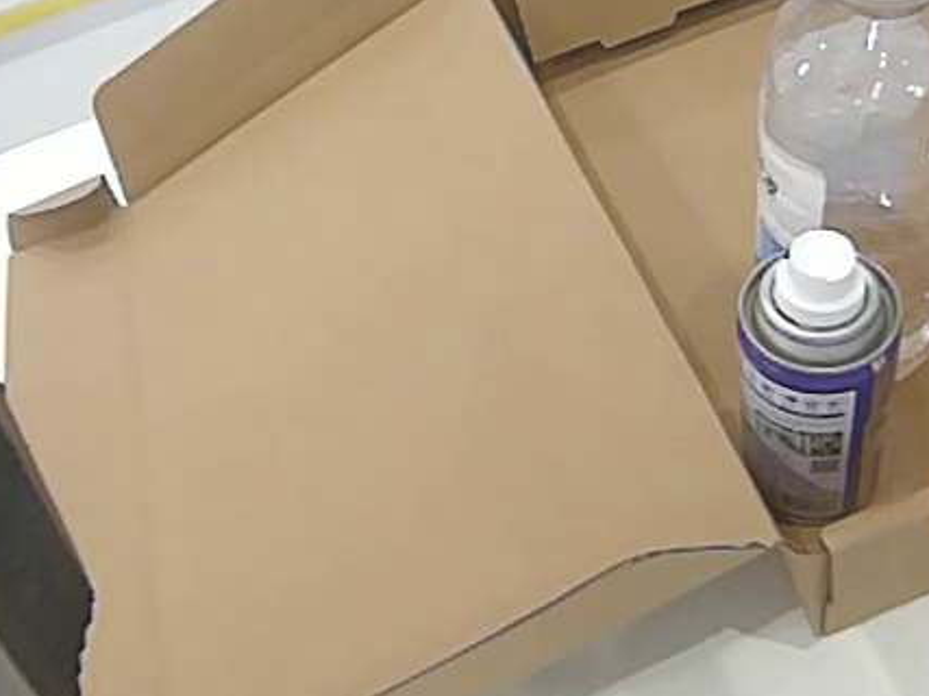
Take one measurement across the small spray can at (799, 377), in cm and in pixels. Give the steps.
True span: about 4.2 cm
Opposite edges: (740, 377), (895, 377)
Span in pixels = 895 - 740 = 155 px
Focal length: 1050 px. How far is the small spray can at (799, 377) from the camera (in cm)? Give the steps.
Distance = focal length * true span / span in pixels = 1050 * 4.2 / 155 = 28.5 cm
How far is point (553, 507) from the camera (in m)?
0.313
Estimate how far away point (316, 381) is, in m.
0.389
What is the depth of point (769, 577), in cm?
33.7
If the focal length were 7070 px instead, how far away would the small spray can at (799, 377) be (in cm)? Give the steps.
Distance = focal length * true span / span in pixels = 7070 * 4.2 / 155 = 191.6 cm
